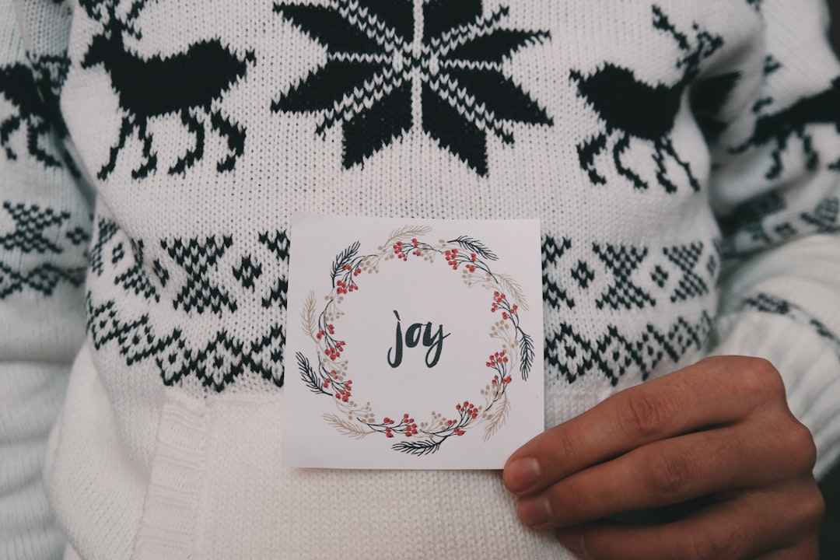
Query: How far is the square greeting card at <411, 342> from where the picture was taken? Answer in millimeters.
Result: Approximately 260 mm
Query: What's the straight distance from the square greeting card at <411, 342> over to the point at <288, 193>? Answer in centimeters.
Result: Approximately 7.9 cm
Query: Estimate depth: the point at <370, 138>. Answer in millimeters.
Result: Approximately 272 mm
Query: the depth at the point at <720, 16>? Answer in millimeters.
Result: Approximately 321 mm
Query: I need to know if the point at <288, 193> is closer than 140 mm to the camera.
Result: No
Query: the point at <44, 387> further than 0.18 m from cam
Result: Yes
